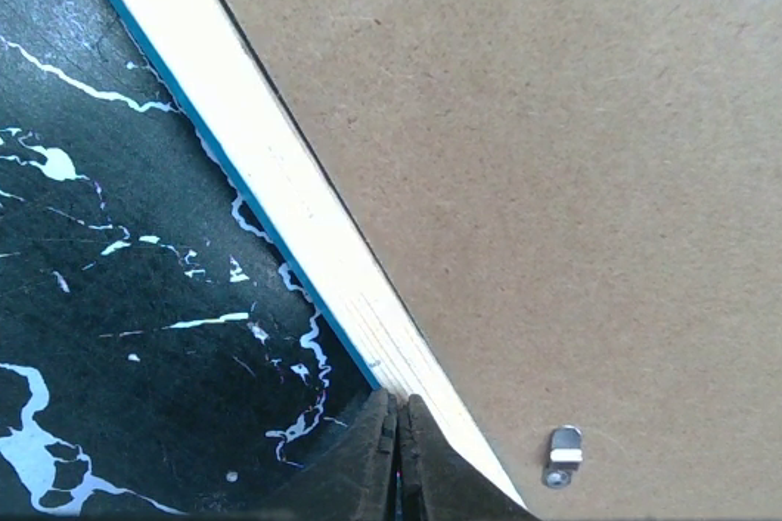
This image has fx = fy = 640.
<question>Is the small metal clip @ (567, 437) right of the gripper or left of it?</question>
<answer>For the small metal clip @ (567, 437), it's right.</answer>
<question>I want to know how far the brown fibreboard backing is from the camera.</question>
<answer>I'd say 16.1 cm.</answer>
<question>The small metal clip @ (567, 437) — how far ahead of the fingertips along the approach axis?</question>
<answer>The small metal clip @ (567, 437): 1.7 cm.</answer>
<question>In the left-right direction, how far is the brown fibreboard backing from the fingers?</question>
<answer>About 7.3 cm to the right.</answer>
